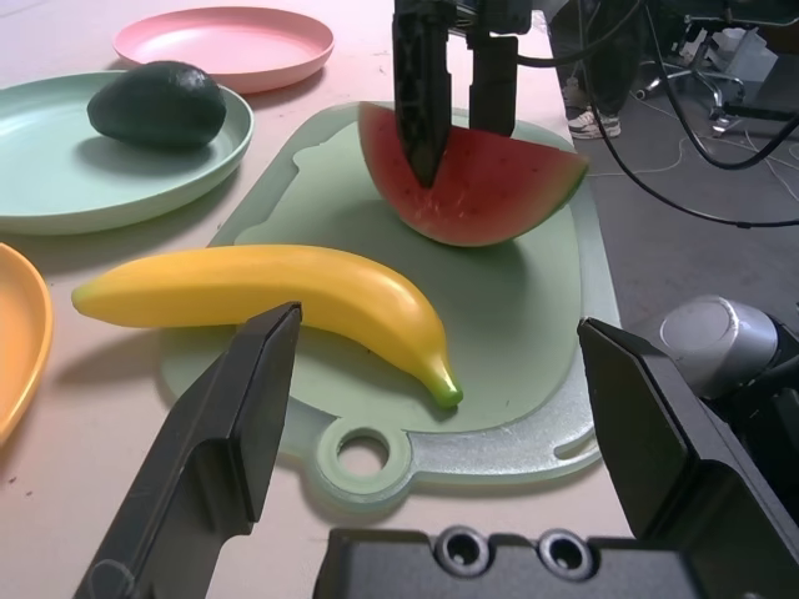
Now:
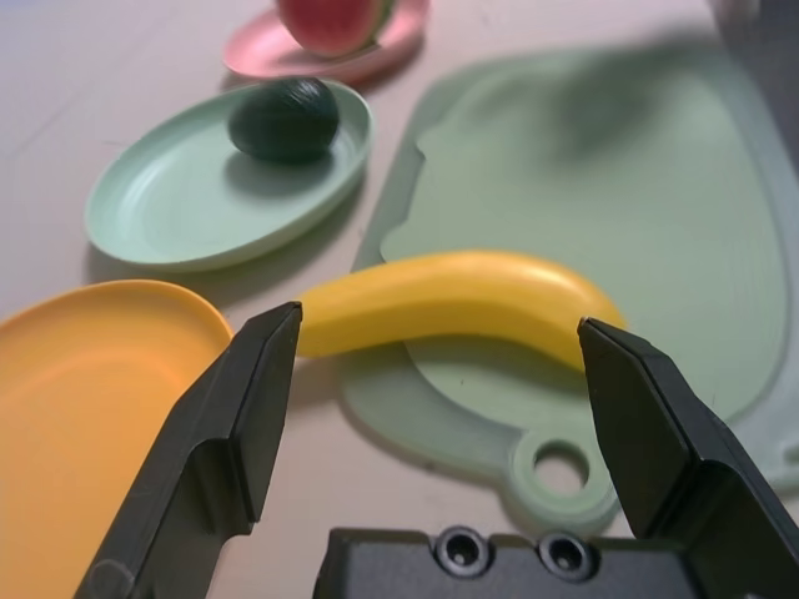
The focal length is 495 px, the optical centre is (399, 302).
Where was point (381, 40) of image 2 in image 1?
[280, 62]
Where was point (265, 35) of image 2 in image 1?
[164, 33]
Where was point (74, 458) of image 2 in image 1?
out of view
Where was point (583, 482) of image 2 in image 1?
[382, 466]
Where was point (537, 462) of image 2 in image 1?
[343, 446]
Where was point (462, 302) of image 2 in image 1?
[297, 290]
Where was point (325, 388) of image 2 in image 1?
[143, 363]
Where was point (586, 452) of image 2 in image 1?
[389, 440]
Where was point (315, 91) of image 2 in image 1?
[198, 85]
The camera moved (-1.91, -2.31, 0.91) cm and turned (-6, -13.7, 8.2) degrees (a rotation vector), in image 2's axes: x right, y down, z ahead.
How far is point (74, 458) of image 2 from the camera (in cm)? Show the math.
Same point in image 1: out of view, so can't triangulate
Estimated depth ≈ 21.0 cm
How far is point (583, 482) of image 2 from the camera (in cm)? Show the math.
Same point in image 1: (382, 466)
Lens distortion: small
Corrected for the turn = (382, 466) rotated by (6, 13.7, -8.2) degrees = (520, 406)
Shift in y = 406 - 482 = -76 px
Pixels from centre = 406 - 302 = 104 px
Depth = (focal length × move down - pixels from centre × move ahead) / shift = (495 × (-2.31) - 104 × 0.91) / (-76) = (-1143.45 - 94.64) / (-76) = -1238.09 / (-76) = 16.3 cm
